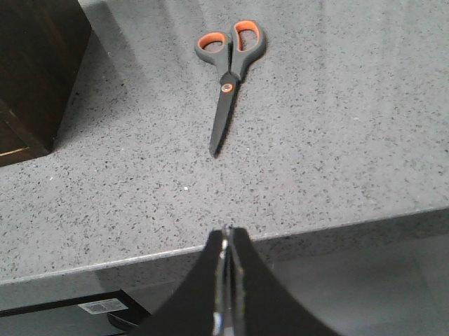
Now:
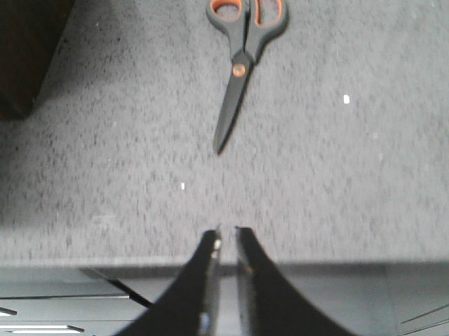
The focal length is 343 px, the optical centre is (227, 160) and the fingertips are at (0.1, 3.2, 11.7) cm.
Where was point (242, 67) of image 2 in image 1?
[229, 85]
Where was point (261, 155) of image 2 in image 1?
[254, 152]
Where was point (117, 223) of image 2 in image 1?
[129, 227]
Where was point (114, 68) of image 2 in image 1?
[120, 107]
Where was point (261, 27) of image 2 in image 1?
[243, 53]
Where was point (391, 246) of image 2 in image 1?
[384, 202]
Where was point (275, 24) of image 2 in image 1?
[254, 48]
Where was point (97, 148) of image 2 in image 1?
[108, 170]
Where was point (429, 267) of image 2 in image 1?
[428, 219]
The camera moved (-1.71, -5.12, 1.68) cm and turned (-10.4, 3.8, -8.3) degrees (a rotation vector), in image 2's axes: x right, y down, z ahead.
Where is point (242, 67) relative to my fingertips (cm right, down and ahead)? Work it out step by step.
Match in image 1: (229, 85)
Lens distortion: small
Without the rotation = (229, 85) rotated by (10.4, -3.8, 8.3) degrees = (222, 16)
Disparity in y = 16 - 67 = -51 px
Pixels from centre = 16 - 160 = -144 px
Depth = (focal length · move down - pixels from centre · move ahead) / disparity = (343 · (-5.12) - (-144) · 1.68) / (-51) = (-1756.16 - (-241.92)) / (-51) = -1514.24 / (-51) = 29.7 cm
Right of the camera = (x - centre x) · depth / focal length = (242 - 227) · 29.7 / 343 = 1.3 cm
Down from the camera = (y - centre y) · depth / focal length = (67 - 160) · 29.7 / 343 = -8.1 cm
From the fingertips = (right, down, depth) - fingertips = (1.3, -8.1, 29.7) - (0.1, 3.2, 11.7) = (1.2, -11.3, 18.0) cm
Between the fingers? no
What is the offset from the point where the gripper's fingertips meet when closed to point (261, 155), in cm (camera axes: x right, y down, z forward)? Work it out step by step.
Match in image 1: (254, 152)
Lens distortion: small
Without the rotation = (254, 152) rotated by (10.4, -3.8, 8.3) degrees = (237, 92)
Disparity in y = 92 - 155 = -63 px
Pixels from centre = 92 - 160 = -68 px
Depth = (focal length · move down - pixels from centre · move ahead) / disparity = (343 · (-5.12) - (-68) · 1.68) / (-63) = (-1756.16 - (-114.24)) / (-63) = -1641.92 / (-63) = 26.1 cm
Right of the camera = (x - centre x) · depth / focal length = (261 - 227) · 26.1 / 343 = 2.6 cm
Down from the camera = (y - centre y) · depth / focal length = (155 - 160) · 26.1 / 343 = -0.4 cm
From the fingertips = (right, down, depth) - fingertips = (2.6, -0.4, 26.1) - (0.1, 3.2, 11.7) = (2.5, -3.6, 14.4) cm
Between the fingers? no
